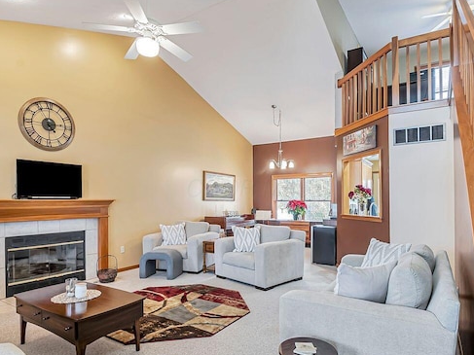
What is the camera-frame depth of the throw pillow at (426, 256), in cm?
259.3
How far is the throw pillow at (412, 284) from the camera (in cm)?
197.9
